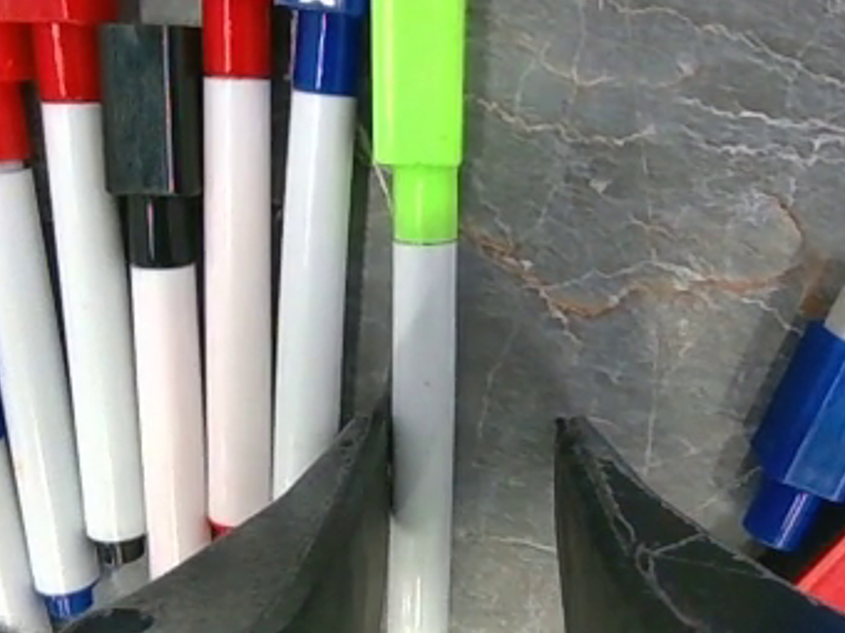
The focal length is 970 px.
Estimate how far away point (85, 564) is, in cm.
15.3
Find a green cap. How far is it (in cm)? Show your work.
Position in the image: (418, 16)
Endpoints: (374, 111), (463, 112)
Size in the image = √((463 - 374)² + (112 - 111)²) = 89 px
Physical size ≈ 1.2 cm
Distance = focal length × physical size / size in the image = 970 × 1.2 / 89 = 13.1 cm
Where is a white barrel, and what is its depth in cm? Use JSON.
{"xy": [314, 264], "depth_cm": 13.7}
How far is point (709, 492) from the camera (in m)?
0.154
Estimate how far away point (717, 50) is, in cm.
13.6
